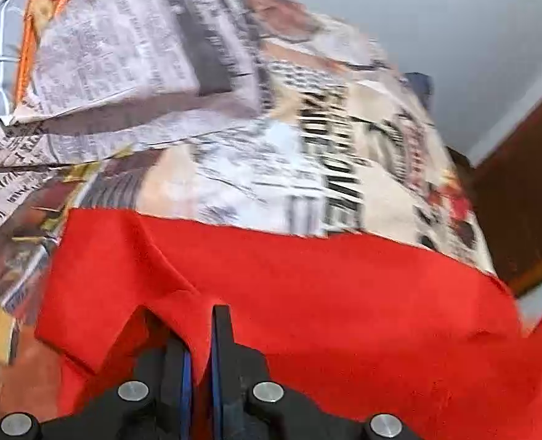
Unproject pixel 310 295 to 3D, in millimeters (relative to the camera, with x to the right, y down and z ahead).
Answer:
(31, 56, 276)

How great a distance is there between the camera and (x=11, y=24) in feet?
0.882

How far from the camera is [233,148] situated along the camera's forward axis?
36.0 centimetres

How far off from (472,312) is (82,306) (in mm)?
357

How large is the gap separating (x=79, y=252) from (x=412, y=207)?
1.140 feet

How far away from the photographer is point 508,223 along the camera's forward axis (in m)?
1.820

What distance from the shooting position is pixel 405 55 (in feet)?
4.699

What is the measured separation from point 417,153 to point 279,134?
0.241 m

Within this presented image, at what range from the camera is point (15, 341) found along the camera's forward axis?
20.6 centimetres

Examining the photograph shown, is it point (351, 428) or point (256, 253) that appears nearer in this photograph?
point (351, 428)

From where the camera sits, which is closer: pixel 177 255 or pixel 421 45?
pixel 177 255

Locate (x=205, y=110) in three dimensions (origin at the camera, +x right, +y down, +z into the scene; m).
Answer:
(-0.071, -0.123, 0.404)

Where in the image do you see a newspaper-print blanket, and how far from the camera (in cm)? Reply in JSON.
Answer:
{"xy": [201, 85], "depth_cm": 37.8}

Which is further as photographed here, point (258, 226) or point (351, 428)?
point (258, 226)

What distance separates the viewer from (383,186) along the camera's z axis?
0.405 m

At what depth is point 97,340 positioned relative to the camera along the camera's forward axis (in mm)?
211

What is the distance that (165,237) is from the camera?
26.4 cm

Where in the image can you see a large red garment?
[324, 311]

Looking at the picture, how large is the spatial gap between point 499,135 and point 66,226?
2316 millimetres
